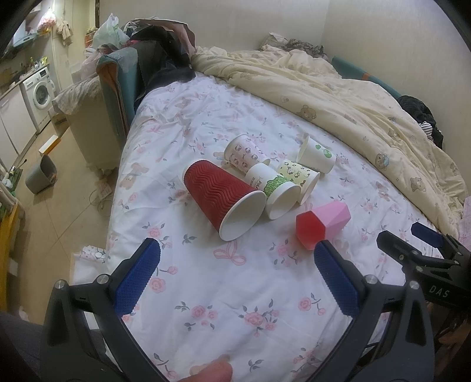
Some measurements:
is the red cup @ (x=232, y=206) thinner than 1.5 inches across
No
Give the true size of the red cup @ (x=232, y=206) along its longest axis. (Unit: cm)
13.4
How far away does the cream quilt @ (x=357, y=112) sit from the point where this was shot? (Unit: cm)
55.3
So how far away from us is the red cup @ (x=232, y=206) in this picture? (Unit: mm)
217
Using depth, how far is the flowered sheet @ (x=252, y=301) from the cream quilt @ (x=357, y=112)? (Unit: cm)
72.9
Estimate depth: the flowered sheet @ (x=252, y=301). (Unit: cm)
21.0
